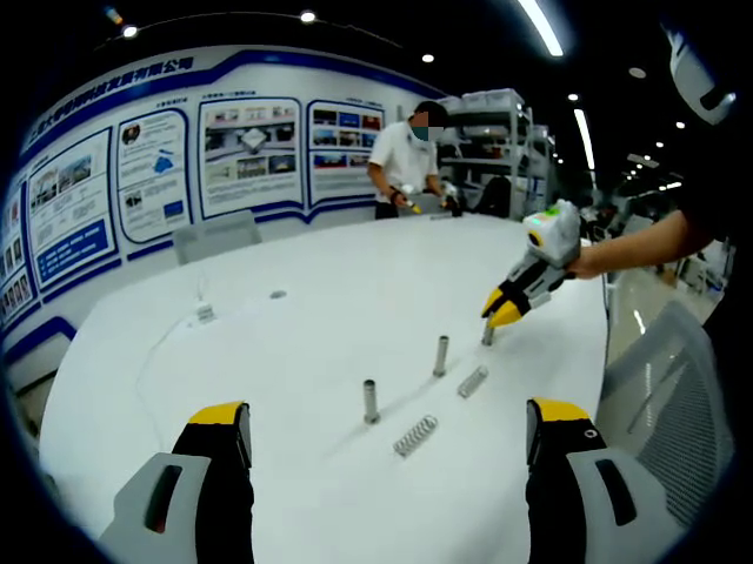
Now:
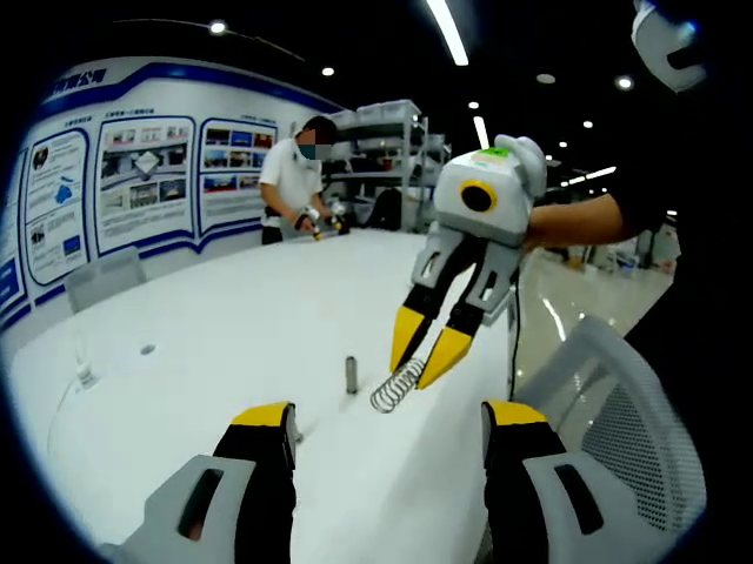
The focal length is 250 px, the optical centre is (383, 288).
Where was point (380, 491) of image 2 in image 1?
[505, 422]
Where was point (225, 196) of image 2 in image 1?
[335, 173]
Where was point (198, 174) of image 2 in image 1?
[307, 151]
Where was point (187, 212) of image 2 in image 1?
[297, 184]
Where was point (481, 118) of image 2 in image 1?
[582, 110]
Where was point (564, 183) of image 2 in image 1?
[662, 187]
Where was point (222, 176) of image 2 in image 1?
[333, 154]
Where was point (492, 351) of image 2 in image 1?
[593, 331]
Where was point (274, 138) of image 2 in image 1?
[382, 120]
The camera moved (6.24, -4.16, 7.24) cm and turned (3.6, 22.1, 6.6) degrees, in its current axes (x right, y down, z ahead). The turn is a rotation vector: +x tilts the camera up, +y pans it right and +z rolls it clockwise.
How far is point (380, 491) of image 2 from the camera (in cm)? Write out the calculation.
Match in image 1: (505, 422)
Lens distortion: too large to triangulate
Estimated depth ~ 18.0 cm
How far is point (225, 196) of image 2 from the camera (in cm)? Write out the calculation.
Match in image 1: (335, 173)
Lens distortion: too large to triangulate
Estimated depth ~ 191.5 cm
